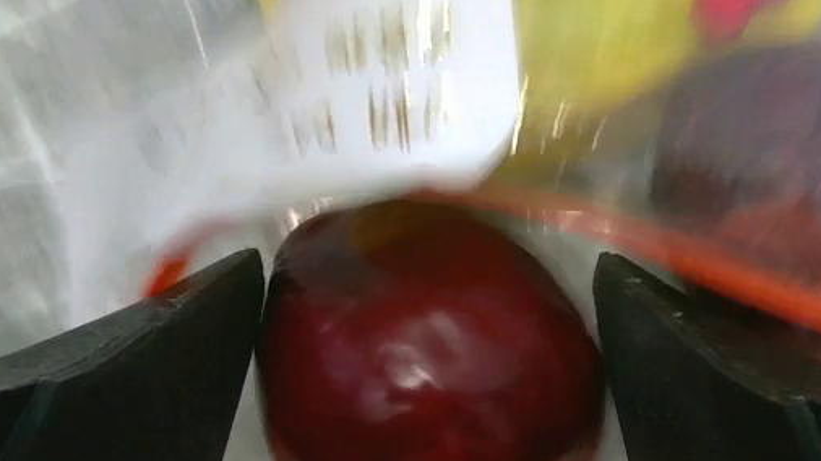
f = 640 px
If I'm looking through this camera, how far away is the apple seen at [434, 388] (inches)?
Answer:
Approximately 4.7 inches
